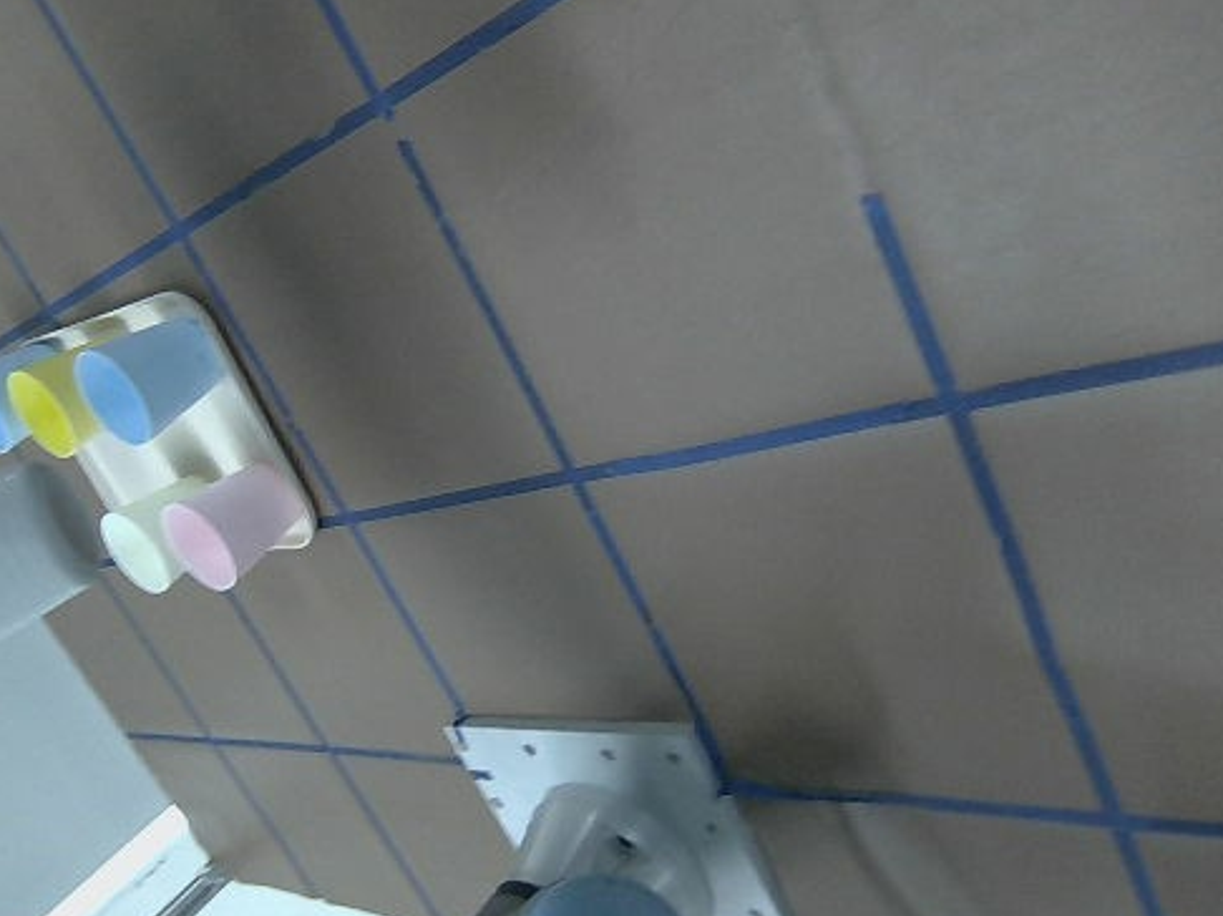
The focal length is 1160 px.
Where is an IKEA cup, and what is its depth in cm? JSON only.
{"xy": [220, 532], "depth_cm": 84.3}
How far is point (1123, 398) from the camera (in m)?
0.473
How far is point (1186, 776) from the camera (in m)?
0.553
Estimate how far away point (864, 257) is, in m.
0.508
